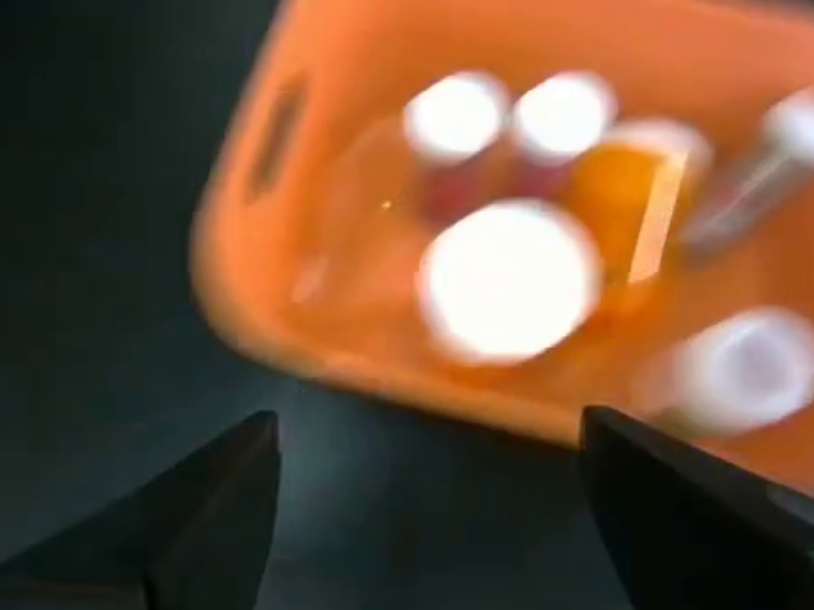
1. Suppose another picture is butted against this photo's right edge. Is the small bottle at (563, 114) nearer that shared border than the opposite edge?
yes
2. If the robot must leave behind whichever item appears nearer the top of the photo, which of the small bottle at (563, 114) or the white cap at (512, 267) does it take?
the white cap
3. If the photo were rotated a quarter turn clockwise, would the orange bin at (701, 59) end up nearer the bottom or top?
bottom
